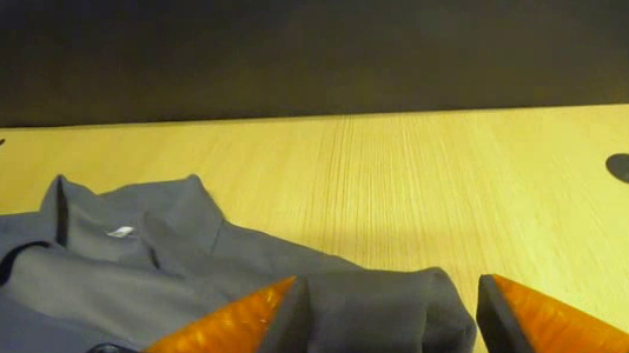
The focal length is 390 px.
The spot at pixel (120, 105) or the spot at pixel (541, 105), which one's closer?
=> spot at pixel (541, 105)
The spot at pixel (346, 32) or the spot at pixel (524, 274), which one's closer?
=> spot at pixel (524, 274)
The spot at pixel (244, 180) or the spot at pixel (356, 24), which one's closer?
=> spot at pixel (356, 24)
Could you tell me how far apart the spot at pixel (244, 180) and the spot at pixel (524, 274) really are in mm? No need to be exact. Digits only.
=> 243
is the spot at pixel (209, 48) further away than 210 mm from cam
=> Yes
